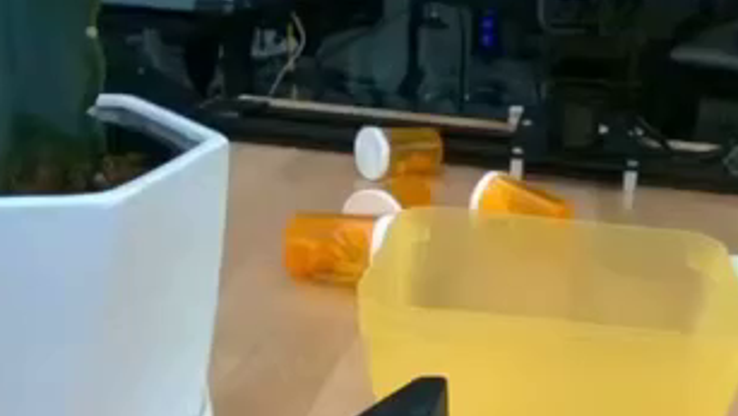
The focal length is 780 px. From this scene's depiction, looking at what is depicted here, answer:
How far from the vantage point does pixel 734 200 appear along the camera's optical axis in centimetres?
68.0

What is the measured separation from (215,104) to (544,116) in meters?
0.35

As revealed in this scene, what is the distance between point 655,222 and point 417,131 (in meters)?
0.24

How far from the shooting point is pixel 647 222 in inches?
24.58

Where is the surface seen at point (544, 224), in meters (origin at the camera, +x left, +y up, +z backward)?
(-0.102, -0.009, -0.445)

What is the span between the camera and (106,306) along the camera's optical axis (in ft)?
0.92

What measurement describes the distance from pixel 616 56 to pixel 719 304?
1.136ft

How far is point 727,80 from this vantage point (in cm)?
101.9

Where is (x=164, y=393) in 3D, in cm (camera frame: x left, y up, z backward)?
(7.8, -7.4, -32.3)

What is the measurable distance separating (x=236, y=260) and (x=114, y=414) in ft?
0.81

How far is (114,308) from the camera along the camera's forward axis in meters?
0.28

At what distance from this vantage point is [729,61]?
101.7cm

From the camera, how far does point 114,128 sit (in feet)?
1.20

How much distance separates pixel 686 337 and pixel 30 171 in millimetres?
259

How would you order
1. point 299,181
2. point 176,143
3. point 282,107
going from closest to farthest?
point 176,143 < point 299,181 < point 282,107

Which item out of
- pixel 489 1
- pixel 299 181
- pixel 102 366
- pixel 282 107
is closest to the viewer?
pixel 102 366

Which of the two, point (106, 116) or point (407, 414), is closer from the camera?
point (407, 414)

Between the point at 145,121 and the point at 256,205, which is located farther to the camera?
the point at 256,205

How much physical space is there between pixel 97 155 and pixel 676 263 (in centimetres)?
30.2

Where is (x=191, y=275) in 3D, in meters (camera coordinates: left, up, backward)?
(0.065, -0.026, -0.315)

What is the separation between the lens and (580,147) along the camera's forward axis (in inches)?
28.31

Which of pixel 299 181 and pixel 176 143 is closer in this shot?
pixel 176 143

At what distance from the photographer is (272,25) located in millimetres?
2427
